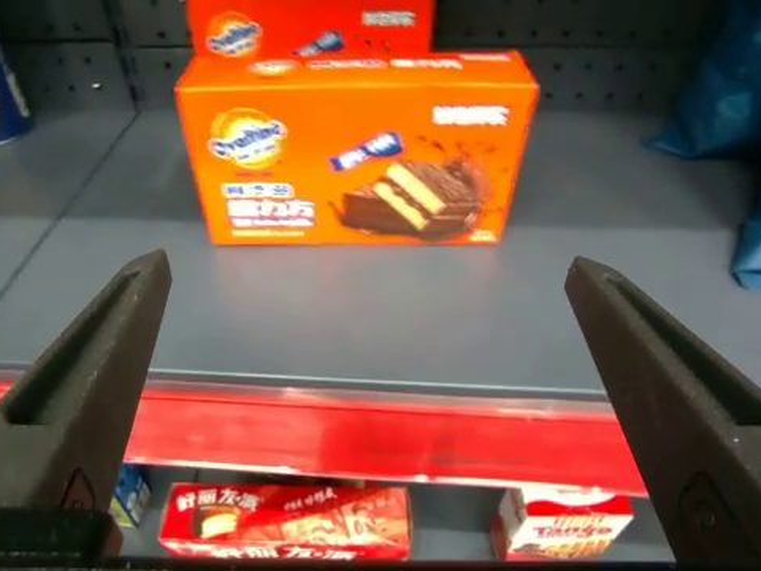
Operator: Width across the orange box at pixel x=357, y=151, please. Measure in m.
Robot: Close to 0.098 meters.
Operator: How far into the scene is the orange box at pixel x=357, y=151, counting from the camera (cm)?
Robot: About 26.1 centimeters from the camera.
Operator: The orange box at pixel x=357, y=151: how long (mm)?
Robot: That's around 168 millimeters.
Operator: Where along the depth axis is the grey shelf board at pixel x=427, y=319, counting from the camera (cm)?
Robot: The grey shelf board at pixel x=427, y=319 sits about 26.1 centimeters away.
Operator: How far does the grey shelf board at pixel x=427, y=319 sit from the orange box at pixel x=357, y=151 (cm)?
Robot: Straight line: 9.2 centimeters.
